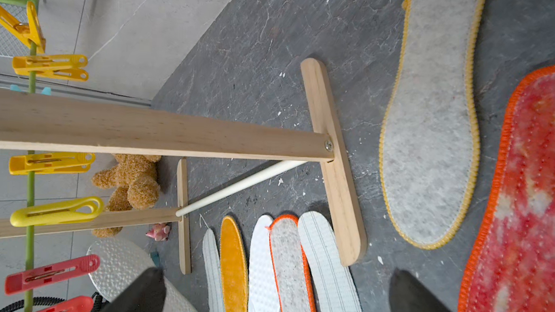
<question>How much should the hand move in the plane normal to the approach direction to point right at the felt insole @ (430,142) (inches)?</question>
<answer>Aligning the claw with the felt insole @ (430,142) in the gripper's frame takes 4.8 inches right and 0.9 inches down.</answer>
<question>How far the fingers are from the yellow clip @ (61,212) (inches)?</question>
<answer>About 7.6 inches from the yellow clip @ (61,212).</answer>
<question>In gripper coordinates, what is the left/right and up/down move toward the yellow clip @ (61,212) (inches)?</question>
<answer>The gripper should go 6.4 inches left and 2.1 inches down.</answer>
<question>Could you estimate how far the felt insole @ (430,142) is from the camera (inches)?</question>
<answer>That's 8.8 inches.</answer>
